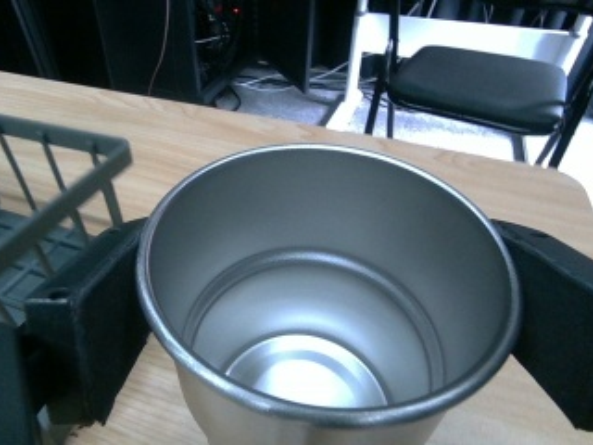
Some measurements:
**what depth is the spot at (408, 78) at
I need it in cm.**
That's 92.8 centimetres.

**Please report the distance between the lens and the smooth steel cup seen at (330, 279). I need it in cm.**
Around 13.0 centimetres.

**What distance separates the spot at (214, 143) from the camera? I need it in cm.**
Approximately 36.6 centimetres.

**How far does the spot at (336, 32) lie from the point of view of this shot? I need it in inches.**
Close to 75.8 inches.

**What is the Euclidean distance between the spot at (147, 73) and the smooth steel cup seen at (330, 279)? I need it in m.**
Approximately 1.550 metres.

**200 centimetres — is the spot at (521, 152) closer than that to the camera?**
yes

